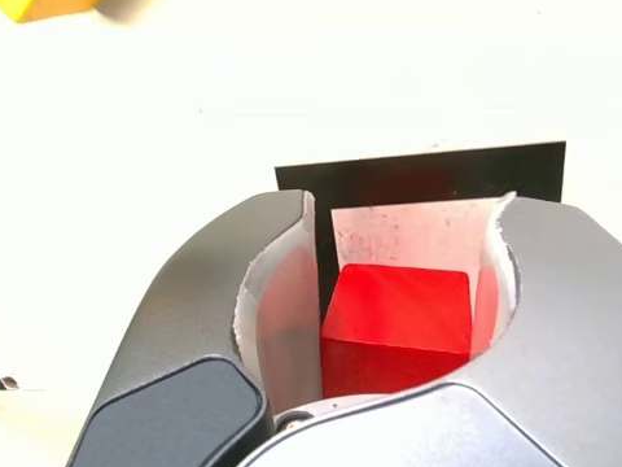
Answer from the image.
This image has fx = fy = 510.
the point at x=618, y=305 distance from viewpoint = 7.1 cm
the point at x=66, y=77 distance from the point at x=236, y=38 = 6.4 cm
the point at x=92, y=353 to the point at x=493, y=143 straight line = 20.2 cm
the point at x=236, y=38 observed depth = 16.4 cm
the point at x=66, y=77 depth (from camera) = 17.9 cm
